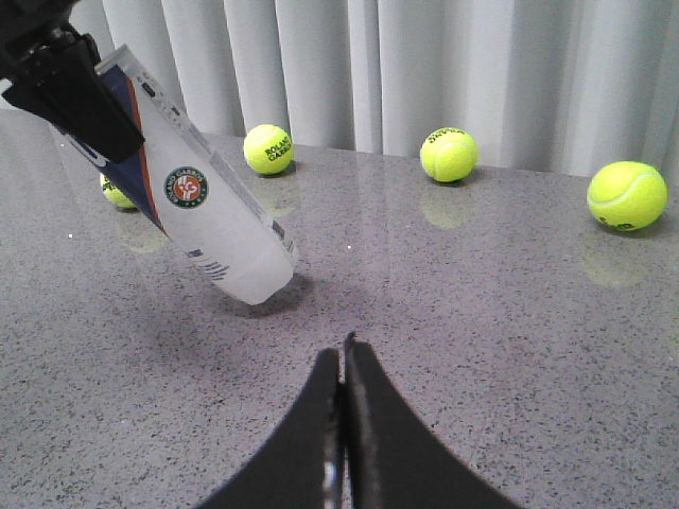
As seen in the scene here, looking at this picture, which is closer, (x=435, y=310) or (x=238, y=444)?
(x=238, y=444)

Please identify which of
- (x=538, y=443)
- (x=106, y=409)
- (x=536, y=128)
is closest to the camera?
(x=538, y=443)

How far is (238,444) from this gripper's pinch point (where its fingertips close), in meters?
0.238

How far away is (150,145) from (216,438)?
0.194m

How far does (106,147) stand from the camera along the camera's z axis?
332 mm

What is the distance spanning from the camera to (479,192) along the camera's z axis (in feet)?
2.042

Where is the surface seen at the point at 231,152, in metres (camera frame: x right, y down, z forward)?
(-0.166, -0.143, 0.830)

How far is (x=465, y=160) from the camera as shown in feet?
2.042

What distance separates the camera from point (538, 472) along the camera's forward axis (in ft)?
0.963

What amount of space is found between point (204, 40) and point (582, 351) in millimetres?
740

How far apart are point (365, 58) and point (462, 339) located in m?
0.451

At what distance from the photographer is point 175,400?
14.33 inches

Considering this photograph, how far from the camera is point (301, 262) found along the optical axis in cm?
51.3

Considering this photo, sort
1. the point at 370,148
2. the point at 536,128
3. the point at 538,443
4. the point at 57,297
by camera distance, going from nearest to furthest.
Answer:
the point at 538,443 → the point at 57,297 → the point at 536,128 → the point at 370,148

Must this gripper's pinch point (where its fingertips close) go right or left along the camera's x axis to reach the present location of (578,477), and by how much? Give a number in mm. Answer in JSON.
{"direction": "right", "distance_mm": 130}

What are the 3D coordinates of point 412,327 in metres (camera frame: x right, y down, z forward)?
(0.060, 0.067, 0.411)

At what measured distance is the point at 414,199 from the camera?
619mm

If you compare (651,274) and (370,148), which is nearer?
(651,274)

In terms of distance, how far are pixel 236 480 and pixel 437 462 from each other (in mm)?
27

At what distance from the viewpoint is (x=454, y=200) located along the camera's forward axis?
23.91 inches

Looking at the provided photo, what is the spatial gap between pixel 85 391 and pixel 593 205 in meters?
0.472

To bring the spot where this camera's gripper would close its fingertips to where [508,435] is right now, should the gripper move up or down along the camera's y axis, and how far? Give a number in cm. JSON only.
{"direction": "down", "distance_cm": 8.4}

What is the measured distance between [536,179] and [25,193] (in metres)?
0.679

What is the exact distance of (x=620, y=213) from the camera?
0.489 m

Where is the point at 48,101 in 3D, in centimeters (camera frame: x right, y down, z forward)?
(-16.8, -8.2, 30.7)

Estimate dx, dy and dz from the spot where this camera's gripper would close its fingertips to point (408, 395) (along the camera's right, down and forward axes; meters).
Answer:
(0.046, 0.070, 0.234)

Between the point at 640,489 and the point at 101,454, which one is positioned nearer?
the point at 640,489
